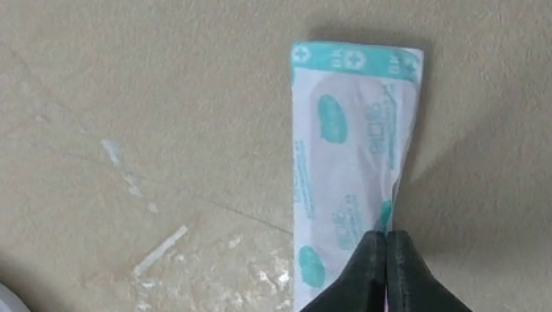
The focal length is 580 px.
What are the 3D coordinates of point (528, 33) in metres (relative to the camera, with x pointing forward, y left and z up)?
(0.126, -0.058, 0.029)

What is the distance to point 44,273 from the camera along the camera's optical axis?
200mm

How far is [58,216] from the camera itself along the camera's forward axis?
0.192 m

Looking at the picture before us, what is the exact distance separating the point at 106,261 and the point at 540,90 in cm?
13.8

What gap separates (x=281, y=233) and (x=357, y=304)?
0.072m

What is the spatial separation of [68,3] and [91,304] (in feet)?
0.302

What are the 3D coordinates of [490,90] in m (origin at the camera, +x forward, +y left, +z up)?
(0.132, -0.051, 0.016)

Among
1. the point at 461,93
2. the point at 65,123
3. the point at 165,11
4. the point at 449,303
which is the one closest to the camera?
the point at 449,303

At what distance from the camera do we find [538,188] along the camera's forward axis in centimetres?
13.2

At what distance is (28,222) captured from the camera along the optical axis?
0.649ft

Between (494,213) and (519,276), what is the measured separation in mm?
18

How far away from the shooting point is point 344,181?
147 mm

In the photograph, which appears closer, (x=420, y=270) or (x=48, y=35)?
(x=420, y=270)

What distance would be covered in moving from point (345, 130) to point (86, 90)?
0.078m

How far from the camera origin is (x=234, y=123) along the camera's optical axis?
0.161 meters

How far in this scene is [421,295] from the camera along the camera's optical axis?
0.308 feet

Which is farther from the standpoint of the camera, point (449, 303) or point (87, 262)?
point (87, 262)

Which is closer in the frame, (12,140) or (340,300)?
(340,300)

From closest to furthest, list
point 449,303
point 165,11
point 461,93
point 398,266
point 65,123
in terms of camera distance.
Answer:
point 449,303, point 398,266, point 461,93, point 165,11, point 65,123

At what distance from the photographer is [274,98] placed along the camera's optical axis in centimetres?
15.5

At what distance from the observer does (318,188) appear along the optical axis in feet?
0.494

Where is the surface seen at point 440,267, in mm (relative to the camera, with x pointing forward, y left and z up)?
(147, -44, -30)

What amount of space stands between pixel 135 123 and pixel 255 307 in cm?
6.3
